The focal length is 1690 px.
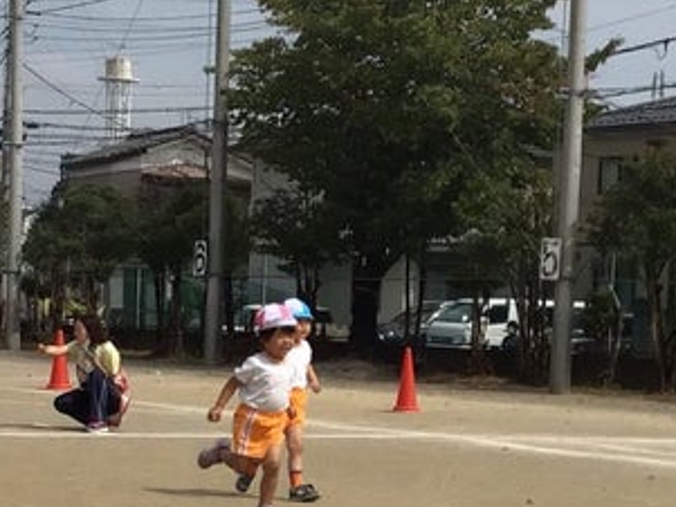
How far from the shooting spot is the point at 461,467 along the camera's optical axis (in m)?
15.3

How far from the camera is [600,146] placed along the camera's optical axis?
1915 inches

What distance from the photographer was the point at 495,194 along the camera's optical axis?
3283 cm

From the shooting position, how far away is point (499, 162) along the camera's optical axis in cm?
3518

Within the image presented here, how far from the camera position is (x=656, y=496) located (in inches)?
522

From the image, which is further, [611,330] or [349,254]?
[349,254]

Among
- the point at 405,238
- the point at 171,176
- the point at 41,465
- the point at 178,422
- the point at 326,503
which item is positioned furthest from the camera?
the point at 171,176

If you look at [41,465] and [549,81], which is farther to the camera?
[549,81]

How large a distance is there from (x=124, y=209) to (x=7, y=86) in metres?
4.43

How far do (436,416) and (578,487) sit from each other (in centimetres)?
917

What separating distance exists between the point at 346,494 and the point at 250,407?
196 cm

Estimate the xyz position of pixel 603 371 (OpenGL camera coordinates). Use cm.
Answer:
(518, -232, -3292)

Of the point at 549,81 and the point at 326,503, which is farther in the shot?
the point at 549,81

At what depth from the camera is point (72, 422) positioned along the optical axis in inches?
756

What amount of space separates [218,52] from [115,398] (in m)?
22.0

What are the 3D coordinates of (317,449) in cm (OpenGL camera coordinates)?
(-19, -192, -1673)

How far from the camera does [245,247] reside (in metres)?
42.5

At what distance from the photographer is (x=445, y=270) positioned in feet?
133

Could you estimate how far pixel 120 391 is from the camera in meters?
18.5

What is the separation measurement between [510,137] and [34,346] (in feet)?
55.6

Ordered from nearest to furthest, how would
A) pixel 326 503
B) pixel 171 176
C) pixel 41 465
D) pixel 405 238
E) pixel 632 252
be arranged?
pixel 326 503
pixel 41 465
pixel 632 252
pixel 405 238
pixel 171 176

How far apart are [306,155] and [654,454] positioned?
2022cm

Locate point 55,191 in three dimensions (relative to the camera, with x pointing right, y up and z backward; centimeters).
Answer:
(-830, 184, -5157)
